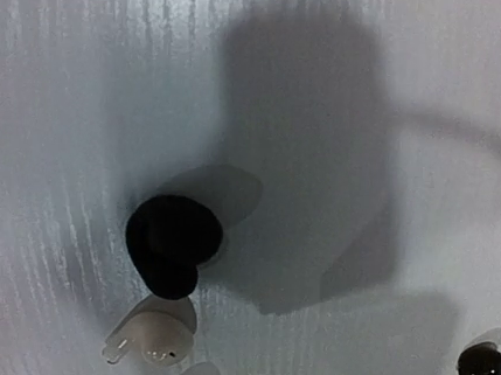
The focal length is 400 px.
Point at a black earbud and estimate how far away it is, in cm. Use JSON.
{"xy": [175, 234], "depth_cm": 9.2}
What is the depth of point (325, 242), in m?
0.104
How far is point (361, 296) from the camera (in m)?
0.112
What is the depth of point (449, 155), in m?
0.097
